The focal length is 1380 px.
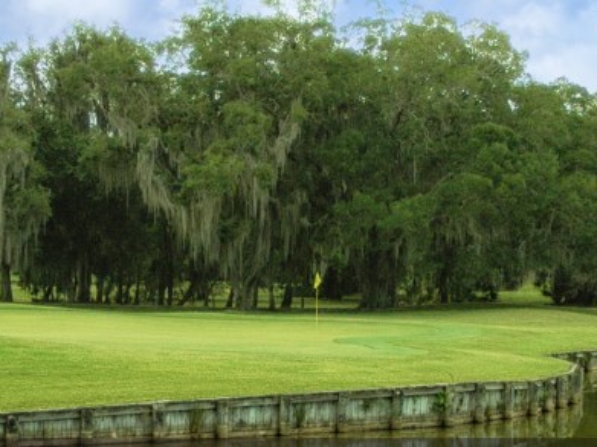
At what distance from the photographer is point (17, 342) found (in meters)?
26.8

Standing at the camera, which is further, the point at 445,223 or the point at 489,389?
the point at 445,223

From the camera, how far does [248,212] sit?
170ft

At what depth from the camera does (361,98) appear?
54575 mm

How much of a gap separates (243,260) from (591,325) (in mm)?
14353

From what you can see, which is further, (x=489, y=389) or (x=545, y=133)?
(x=545, y=133)

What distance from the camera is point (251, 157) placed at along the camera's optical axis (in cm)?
5096

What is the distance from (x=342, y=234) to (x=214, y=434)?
106 ft

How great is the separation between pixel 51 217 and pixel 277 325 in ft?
61.4

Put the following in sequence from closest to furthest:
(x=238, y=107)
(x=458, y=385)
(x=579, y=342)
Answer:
(x=458, y=385)
(x=579, y=342)
(x=238, y=107)

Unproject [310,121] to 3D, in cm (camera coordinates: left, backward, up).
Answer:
(-48, -5466, 404)

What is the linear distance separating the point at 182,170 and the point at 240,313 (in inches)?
225

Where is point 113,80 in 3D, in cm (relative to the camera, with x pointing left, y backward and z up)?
(708, -5297, 550)

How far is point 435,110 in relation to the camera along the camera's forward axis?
177 ft

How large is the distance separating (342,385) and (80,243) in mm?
38736

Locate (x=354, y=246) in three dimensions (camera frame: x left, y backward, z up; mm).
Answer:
(-2124, -52074, -862)

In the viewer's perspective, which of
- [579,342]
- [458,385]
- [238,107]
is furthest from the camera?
[238,107]

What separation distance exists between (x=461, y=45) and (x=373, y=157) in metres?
5.99

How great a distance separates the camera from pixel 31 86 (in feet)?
184

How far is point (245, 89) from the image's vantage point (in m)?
53.2

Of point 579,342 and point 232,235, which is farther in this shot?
point 232,235

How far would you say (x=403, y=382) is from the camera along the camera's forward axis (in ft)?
78.5

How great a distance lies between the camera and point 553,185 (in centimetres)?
5286
